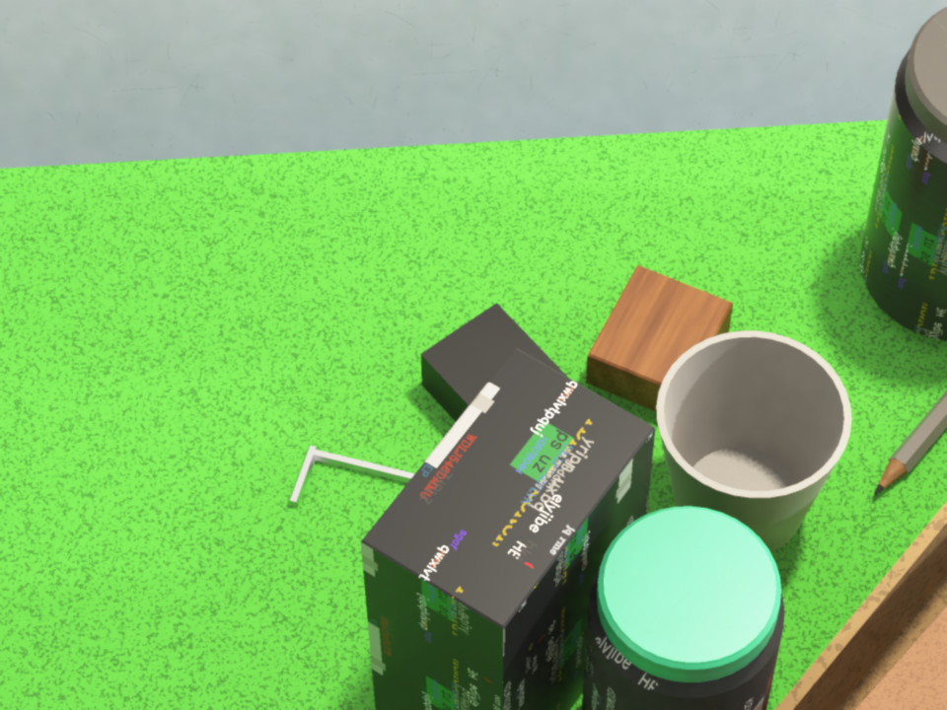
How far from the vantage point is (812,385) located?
1.135 meters

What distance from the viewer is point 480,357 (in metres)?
1.184

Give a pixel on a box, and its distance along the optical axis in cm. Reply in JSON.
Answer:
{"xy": [502, 546], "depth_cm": 98.3}

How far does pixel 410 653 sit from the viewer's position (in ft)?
3.404

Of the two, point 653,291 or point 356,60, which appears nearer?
point 653,291

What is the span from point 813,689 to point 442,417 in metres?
0.231

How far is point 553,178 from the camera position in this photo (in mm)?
1268

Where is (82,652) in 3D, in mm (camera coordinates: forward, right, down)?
(1139, -165, 126)

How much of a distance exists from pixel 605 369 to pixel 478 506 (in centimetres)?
21.2

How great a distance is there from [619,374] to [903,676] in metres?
0.229

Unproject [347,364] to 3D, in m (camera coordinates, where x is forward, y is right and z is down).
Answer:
(1.214, -0.057, 0.004)

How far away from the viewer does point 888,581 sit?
1071 millimetres

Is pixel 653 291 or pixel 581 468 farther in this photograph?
pixel 653 291

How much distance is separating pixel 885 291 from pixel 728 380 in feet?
0.339

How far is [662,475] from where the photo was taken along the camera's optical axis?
46.57 inches

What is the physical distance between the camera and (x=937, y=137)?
1.107m

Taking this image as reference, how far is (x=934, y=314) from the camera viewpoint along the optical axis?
119.6 centimetres

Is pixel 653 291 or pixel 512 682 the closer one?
pixel 512 682

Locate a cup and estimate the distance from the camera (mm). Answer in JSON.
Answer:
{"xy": [753, 429], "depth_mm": 1175}
